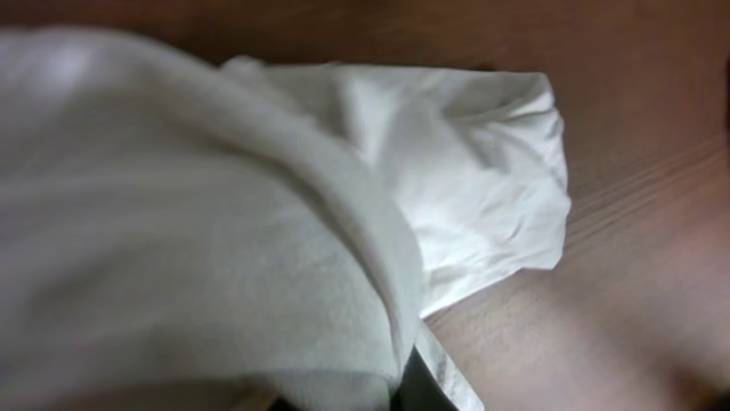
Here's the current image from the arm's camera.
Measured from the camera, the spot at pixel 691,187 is 15 inches away.
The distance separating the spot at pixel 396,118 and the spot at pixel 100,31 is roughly 6 inches.
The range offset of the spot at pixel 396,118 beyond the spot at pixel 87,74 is 2 inches.
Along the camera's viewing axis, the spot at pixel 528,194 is 10 inches out.
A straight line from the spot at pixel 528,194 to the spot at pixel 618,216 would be 6 inches long.
